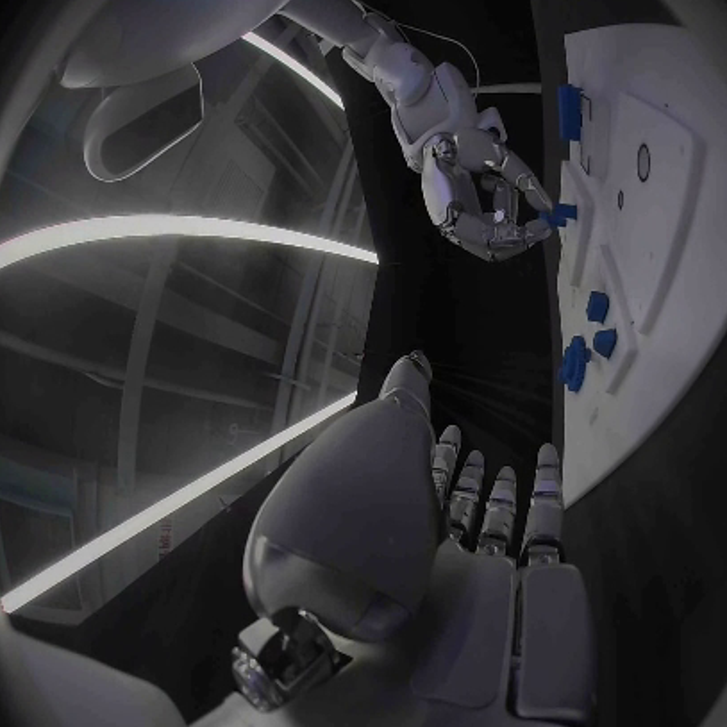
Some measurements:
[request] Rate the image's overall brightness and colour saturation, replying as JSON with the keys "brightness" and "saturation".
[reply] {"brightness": "dim", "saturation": "low"}
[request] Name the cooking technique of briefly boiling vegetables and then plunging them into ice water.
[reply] Blanching
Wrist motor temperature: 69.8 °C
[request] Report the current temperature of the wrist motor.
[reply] The wrist motor is at 69.8 °C.
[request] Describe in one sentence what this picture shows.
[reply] A wide-angle view from a robot's wrist shows its own pale jointed hand in the foreground, while another robotic hand holds a small blue piece beside a white surface with more blue pieces on it.
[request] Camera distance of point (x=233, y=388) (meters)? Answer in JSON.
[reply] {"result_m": 2.16}
